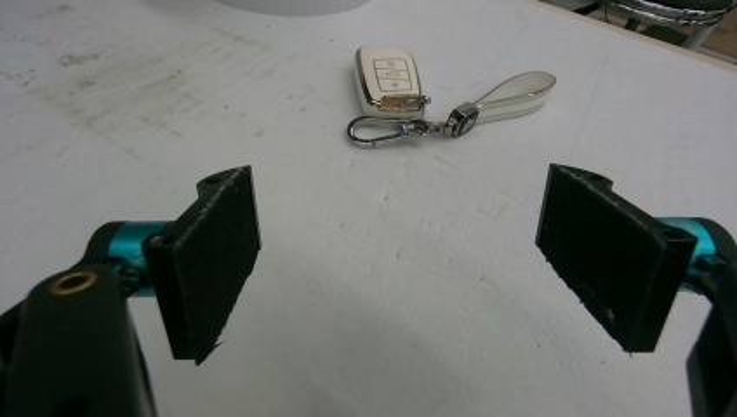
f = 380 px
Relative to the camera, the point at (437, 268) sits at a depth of 16 cm.
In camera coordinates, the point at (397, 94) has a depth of 22 cm.
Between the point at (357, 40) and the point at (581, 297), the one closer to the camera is the point at (581, 297).
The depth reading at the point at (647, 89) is 28 cm.
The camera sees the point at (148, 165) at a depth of 18 cm.
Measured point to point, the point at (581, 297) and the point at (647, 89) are 27 cm apart.
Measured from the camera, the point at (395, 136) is 21 cm away.
